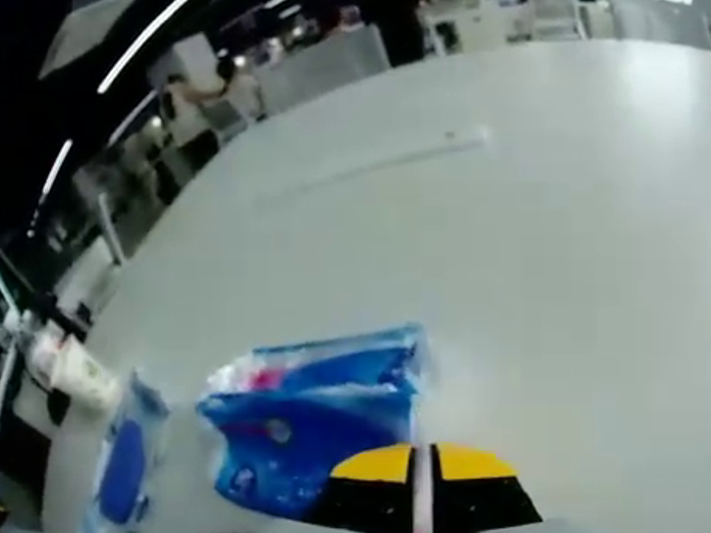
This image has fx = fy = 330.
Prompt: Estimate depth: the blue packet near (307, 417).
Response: Somewhere near 15 centimetres.

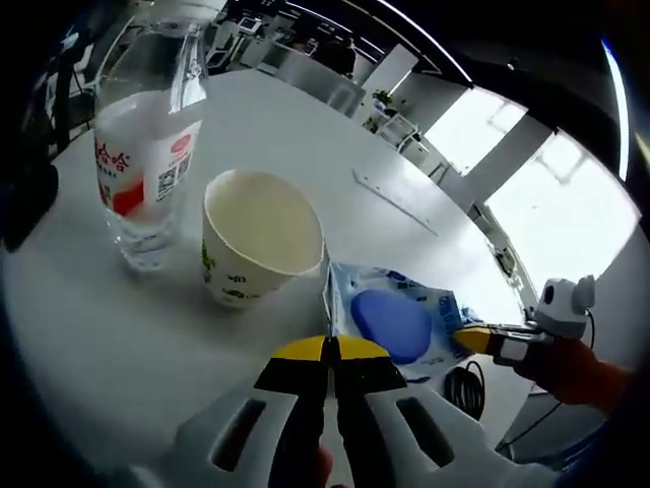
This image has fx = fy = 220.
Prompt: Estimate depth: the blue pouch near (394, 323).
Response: Somewhere near 19 centimetres.

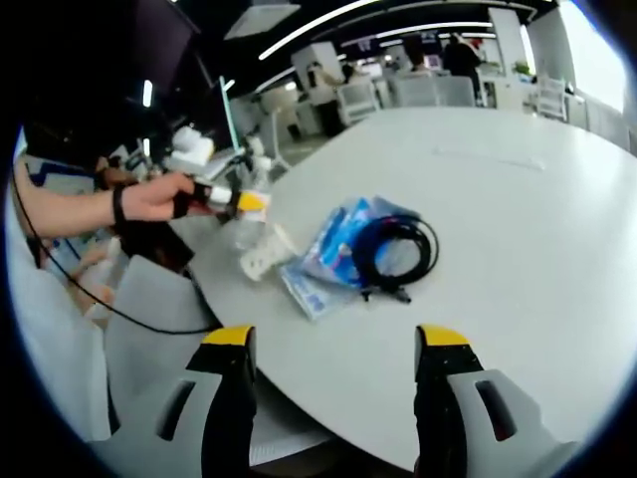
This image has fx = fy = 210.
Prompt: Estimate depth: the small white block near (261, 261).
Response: Somewhere near 30 centimetres.

